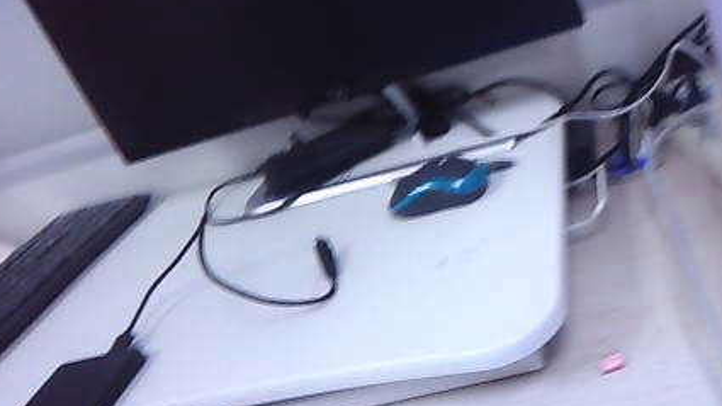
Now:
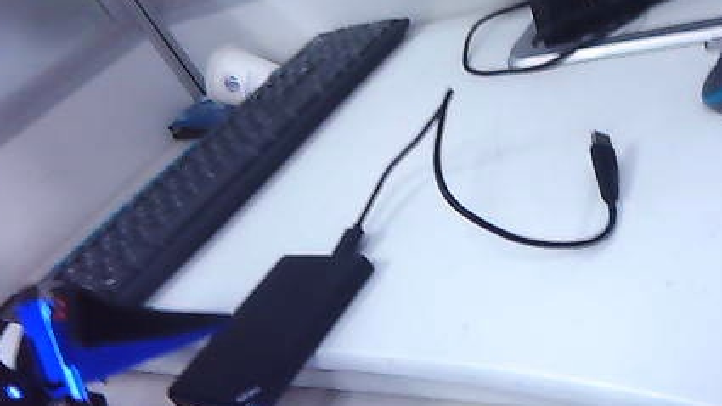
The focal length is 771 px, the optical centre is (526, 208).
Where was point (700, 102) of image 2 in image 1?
[388, 212]
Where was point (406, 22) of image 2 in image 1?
[147, 197]
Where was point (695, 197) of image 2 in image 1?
[386, 266]
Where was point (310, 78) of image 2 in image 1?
[59, 246]
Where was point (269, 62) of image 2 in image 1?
[10, 242]
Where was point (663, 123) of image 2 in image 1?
[364, 230]
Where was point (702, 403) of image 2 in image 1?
[392, 362]
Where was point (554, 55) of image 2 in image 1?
[283, 200]
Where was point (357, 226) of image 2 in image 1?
[127, 333]
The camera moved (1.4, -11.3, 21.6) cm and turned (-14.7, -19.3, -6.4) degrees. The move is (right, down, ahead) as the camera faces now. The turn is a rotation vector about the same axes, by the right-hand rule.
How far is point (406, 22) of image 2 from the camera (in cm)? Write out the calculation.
Same point in image 1: (147, 197)
Lens distortion: small
Corrected for the turn = (147, 197) rotated by (14.7, 19.3, 6.4) degrees = (439, -23)
Parallax in y = -23 − 22 = -45 px
Pixels from centre = -23 − 208 = -231 px
Depth = (focal length × move down − pixels from centre × move ahead) ÷ parallax = (771 × (-11.3) − (-231) × 21.6) ÷ (-45) = (-8712.3 − (-4989.6)) ÷ (-45) = -3722.7 ÷ (-45) = 82.7 cm
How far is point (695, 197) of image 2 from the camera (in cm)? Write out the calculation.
Same point in image 1: (386, 266)
Lens distortion: small
Corrected for the turn = (386, 266) rotated by (14.7, 19.3, 6.4) degrees = (655, 64)
Parallax in y = 64 − 197 = -133 px
Pixels from centre = 64 − 208 = -144 px
Depth = (focal length × move down − pixels from centre × move ahead) ÷ parallax = (771 × (-11.3) − (-144) × 21.6) ÷ (-133) = (-8712.3 − (-3110.4)) ÷ (-133) = -5601.9 ÷ (-133) = 42.1 cm
